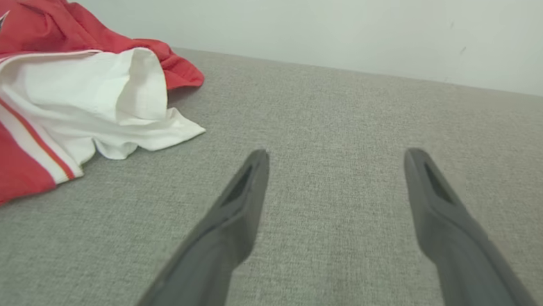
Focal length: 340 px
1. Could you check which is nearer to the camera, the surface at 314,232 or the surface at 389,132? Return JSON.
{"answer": "surface at 314,232"}
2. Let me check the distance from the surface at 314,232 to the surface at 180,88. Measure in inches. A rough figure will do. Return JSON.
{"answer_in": 8}
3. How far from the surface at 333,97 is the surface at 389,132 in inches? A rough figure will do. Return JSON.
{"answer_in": 3}
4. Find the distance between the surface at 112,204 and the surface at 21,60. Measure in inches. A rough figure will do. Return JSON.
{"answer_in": 4}
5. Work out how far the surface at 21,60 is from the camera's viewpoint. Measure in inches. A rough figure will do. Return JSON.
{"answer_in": 9}
